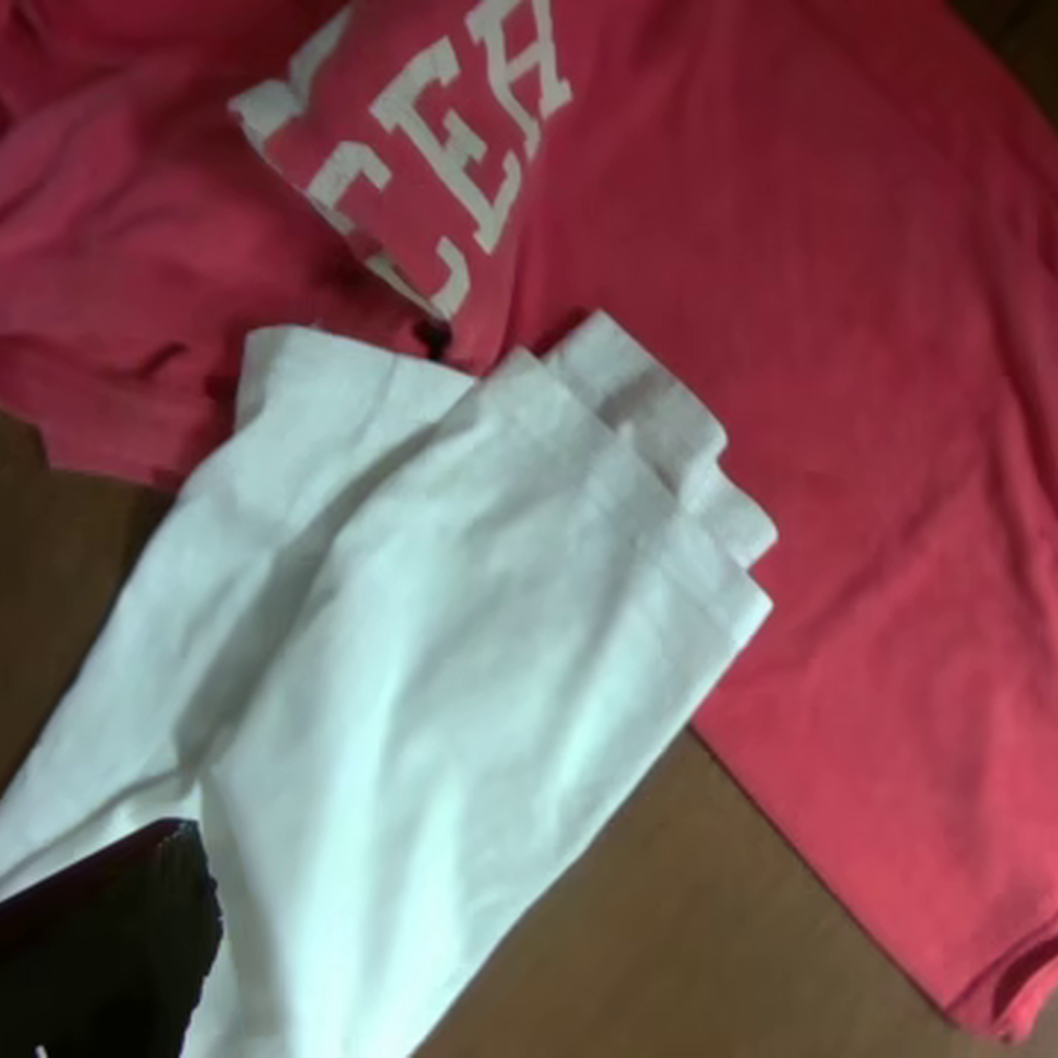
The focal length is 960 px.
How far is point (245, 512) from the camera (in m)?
0.299
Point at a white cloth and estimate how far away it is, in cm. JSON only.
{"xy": [442, 606], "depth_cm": 30.3}
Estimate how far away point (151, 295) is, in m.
0.292
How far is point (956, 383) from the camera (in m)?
0.342
